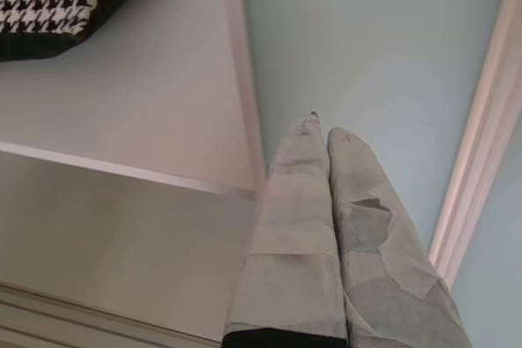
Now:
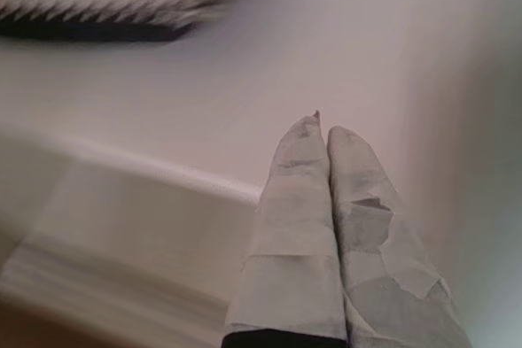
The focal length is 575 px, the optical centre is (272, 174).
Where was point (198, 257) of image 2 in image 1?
[90, 273]
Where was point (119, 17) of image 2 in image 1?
[18, 34]
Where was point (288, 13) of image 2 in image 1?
[158, 42]
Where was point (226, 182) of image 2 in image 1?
[103, 162]
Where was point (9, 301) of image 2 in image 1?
out of view
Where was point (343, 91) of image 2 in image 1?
[197, 96]
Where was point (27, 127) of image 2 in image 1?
out of view
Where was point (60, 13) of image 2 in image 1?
out of view
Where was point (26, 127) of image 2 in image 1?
out of view
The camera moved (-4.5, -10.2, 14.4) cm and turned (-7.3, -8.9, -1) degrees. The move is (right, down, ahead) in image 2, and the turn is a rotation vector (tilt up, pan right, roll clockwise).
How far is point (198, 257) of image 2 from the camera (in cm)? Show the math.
Match in image 1: (90, 273)
Lens distortion: small
Corrected for the turn = (90, 273) rotated by (7.3, 8.9, 1) degrees = (185, 194)
Shift in y = 194 − 257 = -63 px
Pixels from centre = 194 − 174 = 20 px
Depth = (focal length × move down − pixels from centre × move ahead) / shift = (575 × (-10.2) − 20 × 14.4) / (-63) = (-5865 − 288) / (-63) = -6153 / (-63) = 97.7 cm
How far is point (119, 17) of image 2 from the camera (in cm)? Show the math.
Match in image 1: (18, 34)
Lens distortion: small
Corrected for the turn = (18, 34) rotated by (7.3, 8.9, 1) degrees = (114, -40)
Shift in y = -40 − 17 = -57 px
Pixels from centre = -40 − 174 = -214 px
Depth = (focal length × move down − pixels from centre × move ahead) / shift = (575 × (-10.2) − (-214) × 14.4) / (-57) = (-5865 − (-3081.6)) / (-57) = -2783.4 / (-57) = 48.8 cm
